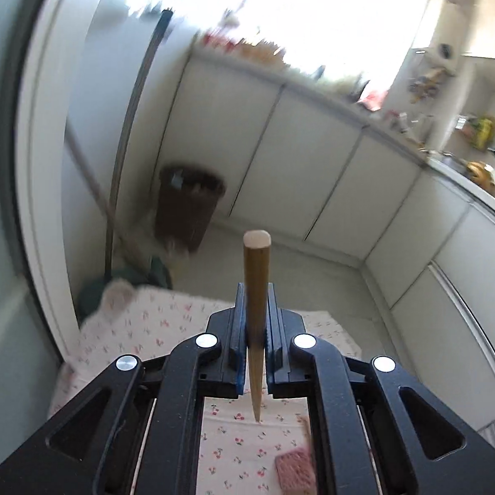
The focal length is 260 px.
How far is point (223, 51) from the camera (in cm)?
89.9
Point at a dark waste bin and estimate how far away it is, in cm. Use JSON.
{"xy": [191, 192], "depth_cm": 86.4}
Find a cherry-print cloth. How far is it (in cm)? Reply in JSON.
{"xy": [145, 321], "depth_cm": 43.1}
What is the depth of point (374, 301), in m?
1.239
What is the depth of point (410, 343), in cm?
87.1
